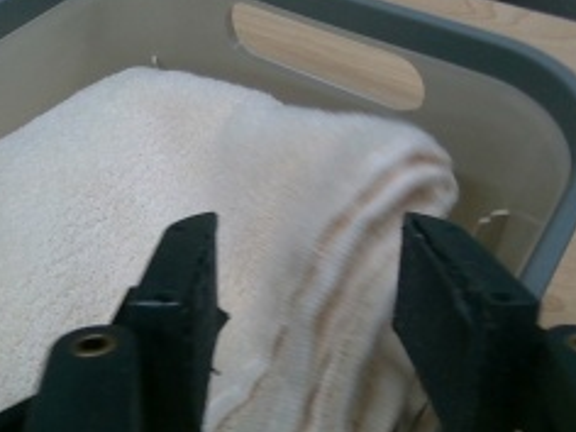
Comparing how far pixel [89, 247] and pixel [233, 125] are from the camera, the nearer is pixel [89, 247].
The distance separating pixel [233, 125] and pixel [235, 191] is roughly 2.8 centimeters.
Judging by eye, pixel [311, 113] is 18.3 centimeters from the camera.
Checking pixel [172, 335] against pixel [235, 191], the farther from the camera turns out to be pixel [235, 191].
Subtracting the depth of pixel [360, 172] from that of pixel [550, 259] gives -5.5 centimeters.
